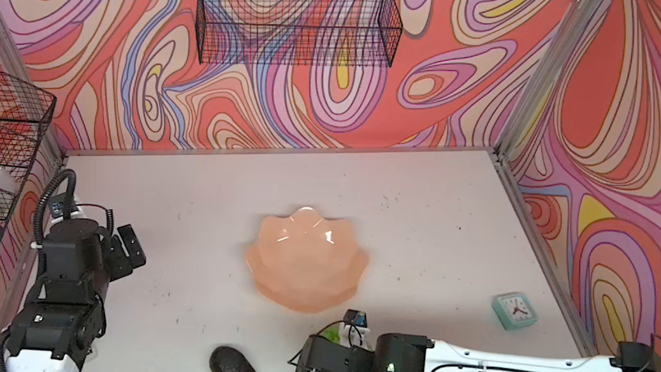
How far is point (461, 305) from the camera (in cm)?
95.9
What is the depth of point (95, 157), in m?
1.261
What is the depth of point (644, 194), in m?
0.818
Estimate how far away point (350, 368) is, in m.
0.574
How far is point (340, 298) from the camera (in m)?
0.927
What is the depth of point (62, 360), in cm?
48.7
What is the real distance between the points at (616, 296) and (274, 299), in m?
0.648
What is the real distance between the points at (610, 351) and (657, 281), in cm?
19.7
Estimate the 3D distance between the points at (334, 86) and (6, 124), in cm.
75.3
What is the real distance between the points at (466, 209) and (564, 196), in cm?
20.0
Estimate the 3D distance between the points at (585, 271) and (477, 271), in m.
0.212
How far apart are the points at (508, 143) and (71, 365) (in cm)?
118.8
